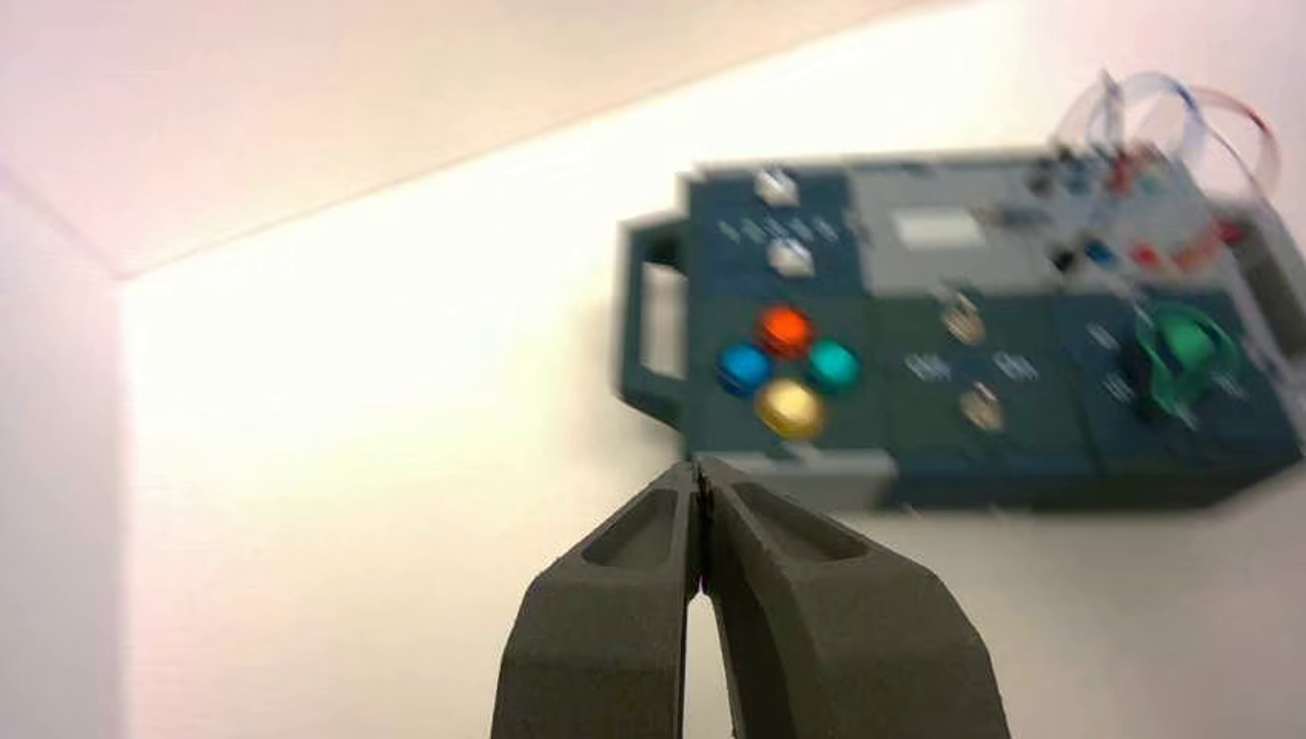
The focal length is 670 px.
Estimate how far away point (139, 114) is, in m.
0.46
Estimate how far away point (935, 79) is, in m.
0.59
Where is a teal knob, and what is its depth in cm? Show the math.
Position in the image: (832, 362)
Edges: (811, 346), (850, 385)
Apparent span = sqrt((850 - 811)**2 + (385 - 346)**2) = 55 px
True span ~ 2.9 cm
Distance = focal length * true span / apparent span = 670 * 2.9 / 55 = 35.3 cm
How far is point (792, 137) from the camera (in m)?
0.57
